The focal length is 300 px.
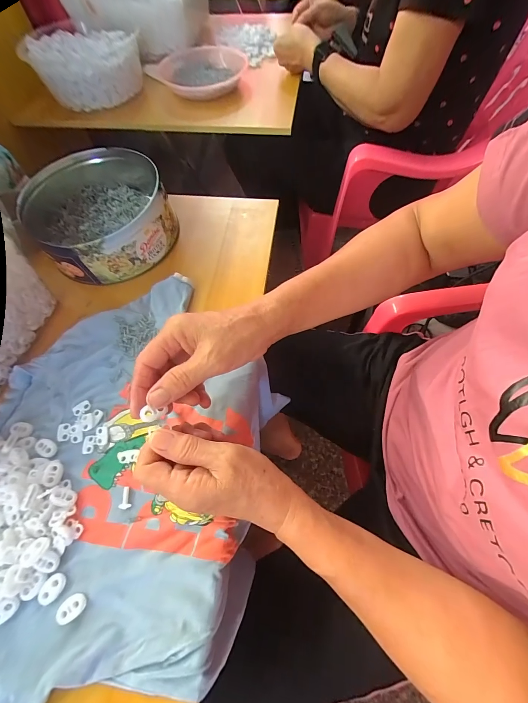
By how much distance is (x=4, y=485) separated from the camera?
0.907 feet

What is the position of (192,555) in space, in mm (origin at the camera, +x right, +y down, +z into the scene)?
(-63, 179, 262)

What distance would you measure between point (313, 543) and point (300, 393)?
254mm

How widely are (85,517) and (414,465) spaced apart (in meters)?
0.34

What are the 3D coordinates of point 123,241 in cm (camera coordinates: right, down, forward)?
(-17.3, -13.5, 36.8)

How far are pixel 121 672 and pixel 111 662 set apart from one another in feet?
0.04

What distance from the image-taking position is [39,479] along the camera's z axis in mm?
287

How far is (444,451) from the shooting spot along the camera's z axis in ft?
0.88

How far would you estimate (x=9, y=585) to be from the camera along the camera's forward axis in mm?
247

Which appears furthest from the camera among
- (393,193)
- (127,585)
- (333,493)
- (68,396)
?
(333,493)

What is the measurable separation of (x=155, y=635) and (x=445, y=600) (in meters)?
0.23

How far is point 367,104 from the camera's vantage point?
1.775 feet

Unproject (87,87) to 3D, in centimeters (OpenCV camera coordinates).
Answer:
(-35.2, -52.6, 59.5)

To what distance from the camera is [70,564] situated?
0.26 m

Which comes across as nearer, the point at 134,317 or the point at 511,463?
the point at 511,463

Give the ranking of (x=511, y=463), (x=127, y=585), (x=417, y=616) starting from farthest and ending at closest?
(x=127, y=585) > (x=417, y=616) > (x=511, y=463)

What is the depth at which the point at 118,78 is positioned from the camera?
617 millimetres

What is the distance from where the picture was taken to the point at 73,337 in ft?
1.20

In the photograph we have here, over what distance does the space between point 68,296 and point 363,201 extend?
63.0cm

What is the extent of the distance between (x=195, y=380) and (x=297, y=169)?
752 millimetres

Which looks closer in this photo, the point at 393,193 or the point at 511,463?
the point at 511,463

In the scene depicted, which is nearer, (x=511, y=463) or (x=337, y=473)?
(x=511, y=463)

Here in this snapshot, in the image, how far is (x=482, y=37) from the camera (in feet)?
1.52
